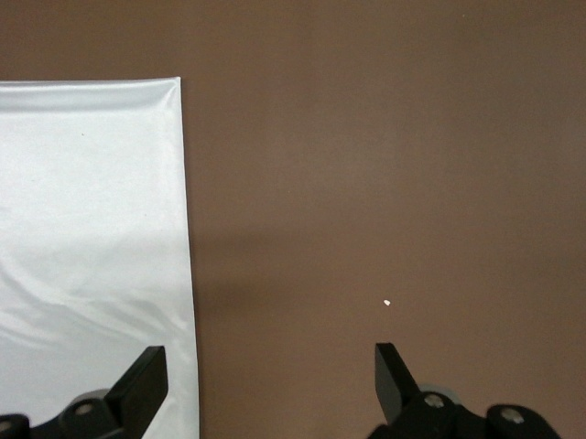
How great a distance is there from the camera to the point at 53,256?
0.533m

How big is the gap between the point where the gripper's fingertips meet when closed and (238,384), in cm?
45.2

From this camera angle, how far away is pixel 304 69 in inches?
20.92

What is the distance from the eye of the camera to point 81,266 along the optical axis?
53.6 cm

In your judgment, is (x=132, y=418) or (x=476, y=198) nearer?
(x=132, y=418)

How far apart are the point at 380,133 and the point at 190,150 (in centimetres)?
28.9

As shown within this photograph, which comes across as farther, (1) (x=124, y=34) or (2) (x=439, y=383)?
(2) (x=439, y=383)

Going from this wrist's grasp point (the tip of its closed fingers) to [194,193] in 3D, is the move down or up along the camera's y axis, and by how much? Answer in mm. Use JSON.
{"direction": "up", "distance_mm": 102}

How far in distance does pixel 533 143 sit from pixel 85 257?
2.352 feet

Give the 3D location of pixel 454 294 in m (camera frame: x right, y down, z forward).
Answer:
(0.255, 0.117, 0.565)

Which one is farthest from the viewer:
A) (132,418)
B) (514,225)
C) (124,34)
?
(514,225)

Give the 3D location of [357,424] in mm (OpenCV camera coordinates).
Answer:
(102, 333, 574)

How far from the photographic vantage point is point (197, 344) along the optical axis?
0.554 meters

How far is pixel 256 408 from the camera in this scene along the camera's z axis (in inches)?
22.23

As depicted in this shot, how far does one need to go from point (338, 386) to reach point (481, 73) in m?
0.541

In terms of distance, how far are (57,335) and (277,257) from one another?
0.361 metres

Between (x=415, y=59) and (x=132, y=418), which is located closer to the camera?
(x=132, y=418)

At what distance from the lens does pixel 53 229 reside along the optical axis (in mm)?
531

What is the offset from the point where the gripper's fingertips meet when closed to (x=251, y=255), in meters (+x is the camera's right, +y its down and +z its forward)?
(-0.057, -0.006, 0.384)

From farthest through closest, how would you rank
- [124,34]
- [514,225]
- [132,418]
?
[514,225] > [124,34] > [132,418]

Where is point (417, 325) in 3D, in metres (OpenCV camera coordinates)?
(0.197, 0.167, 0.566)

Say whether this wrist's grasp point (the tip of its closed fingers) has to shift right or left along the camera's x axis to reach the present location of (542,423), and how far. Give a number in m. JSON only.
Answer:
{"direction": "right", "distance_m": 0.077}

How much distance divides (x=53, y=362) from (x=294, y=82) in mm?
568

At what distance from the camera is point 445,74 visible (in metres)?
0.540

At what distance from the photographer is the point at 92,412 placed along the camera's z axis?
102 mm

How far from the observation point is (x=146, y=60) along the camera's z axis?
1.709 feet

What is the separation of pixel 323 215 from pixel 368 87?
0.677ft
